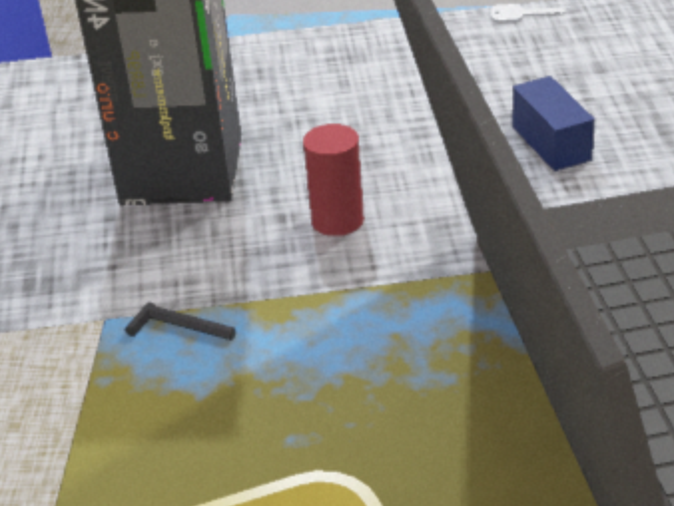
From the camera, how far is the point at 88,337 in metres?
2.238

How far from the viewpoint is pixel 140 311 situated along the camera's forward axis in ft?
2.523

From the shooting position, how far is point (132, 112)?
2.691 feet

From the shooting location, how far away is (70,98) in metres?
0.968
